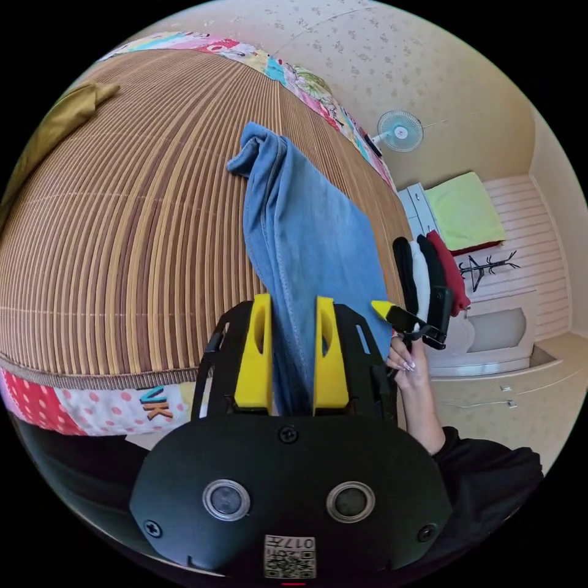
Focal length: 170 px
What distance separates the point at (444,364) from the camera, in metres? 1.800 metres from the camera.
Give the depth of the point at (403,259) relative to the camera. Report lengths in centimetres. The point at (403,259) sits about 61.7 centimetres away.
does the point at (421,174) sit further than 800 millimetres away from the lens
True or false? True.
